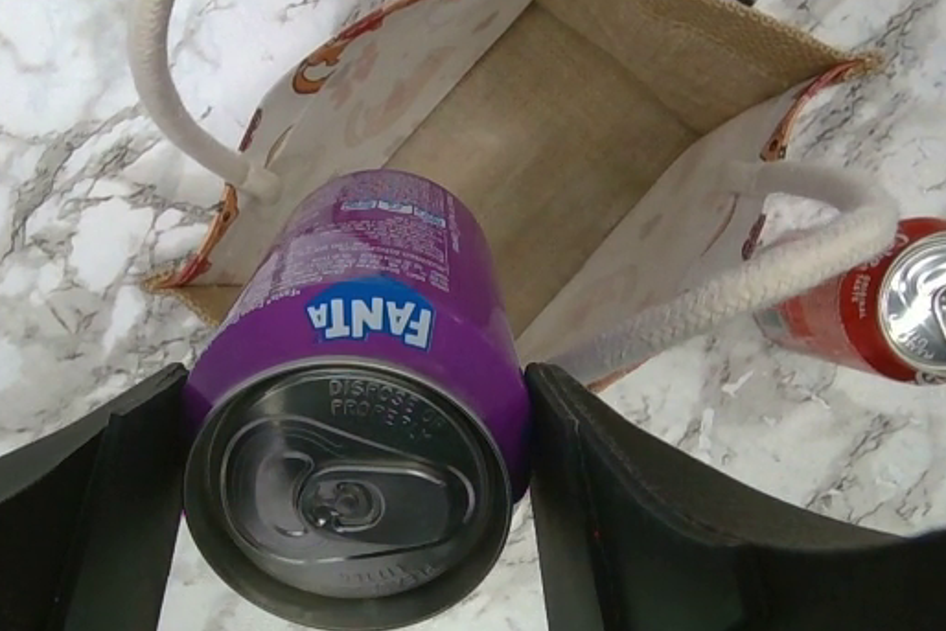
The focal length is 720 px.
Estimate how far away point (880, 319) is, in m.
0.265
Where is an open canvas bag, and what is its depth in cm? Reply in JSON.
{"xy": [665, 15], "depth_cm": 24.8}
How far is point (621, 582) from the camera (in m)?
0.083
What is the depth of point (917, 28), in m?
0.364
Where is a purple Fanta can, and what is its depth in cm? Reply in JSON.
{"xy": [354, 374], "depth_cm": 11.1}
